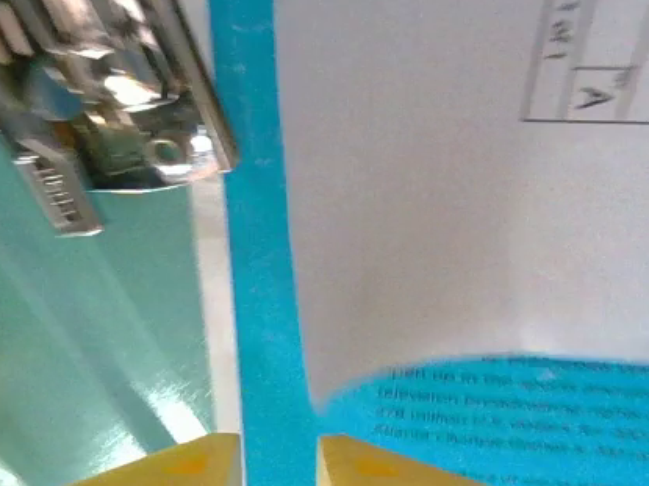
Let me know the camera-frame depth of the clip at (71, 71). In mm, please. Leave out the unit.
85

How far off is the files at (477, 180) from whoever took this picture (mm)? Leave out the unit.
94

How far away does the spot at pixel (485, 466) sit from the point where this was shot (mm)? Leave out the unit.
139

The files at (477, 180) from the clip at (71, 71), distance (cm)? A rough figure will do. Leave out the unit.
6

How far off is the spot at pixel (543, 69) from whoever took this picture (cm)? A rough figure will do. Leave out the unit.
8

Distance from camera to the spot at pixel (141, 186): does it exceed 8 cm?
Yes

